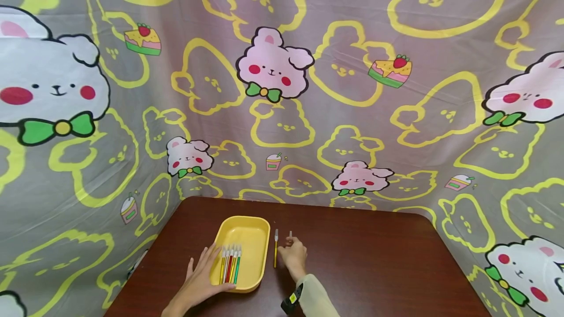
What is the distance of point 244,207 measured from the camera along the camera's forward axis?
862 mm

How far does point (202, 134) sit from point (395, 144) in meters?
0.598

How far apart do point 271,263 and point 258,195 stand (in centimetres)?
28.8

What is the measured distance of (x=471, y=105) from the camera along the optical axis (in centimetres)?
50.7

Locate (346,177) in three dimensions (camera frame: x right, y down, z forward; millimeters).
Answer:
(228, 74, 740)

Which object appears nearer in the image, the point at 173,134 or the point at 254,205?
the point at 173,134

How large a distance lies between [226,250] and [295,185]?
1.124 feet

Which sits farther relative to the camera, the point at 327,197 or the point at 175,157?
the point at 327,197

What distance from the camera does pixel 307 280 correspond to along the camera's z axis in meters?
0.473

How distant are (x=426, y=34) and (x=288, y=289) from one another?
2.513ft

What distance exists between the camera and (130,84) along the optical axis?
0.494 m

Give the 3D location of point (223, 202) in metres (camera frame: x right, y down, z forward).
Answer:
(-0.249, 0.205, 0.875)

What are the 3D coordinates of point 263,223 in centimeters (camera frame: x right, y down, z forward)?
(-6.2, 24.0, 68.8)

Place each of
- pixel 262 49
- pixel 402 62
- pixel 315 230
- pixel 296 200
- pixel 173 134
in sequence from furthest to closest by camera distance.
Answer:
pixel 296 200, pixel 315 230, pixel 173 134, pixel 262 49, pixel 402 62

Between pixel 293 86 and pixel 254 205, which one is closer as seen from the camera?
pixel 293 86

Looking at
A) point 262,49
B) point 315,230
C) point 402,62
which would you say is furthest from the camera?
point 315,230

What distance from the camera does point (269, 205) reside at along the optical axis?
0.871 meters

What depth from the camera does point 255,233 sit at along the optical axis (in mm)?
678

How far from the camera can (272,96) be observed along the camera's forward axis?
589mm

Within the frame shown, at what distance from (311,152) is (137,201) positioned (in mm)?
508

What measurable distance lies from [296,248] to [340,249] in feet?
0.684

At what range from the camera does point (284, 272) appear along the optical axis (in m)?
0.631

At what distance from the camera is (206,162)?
0.767m
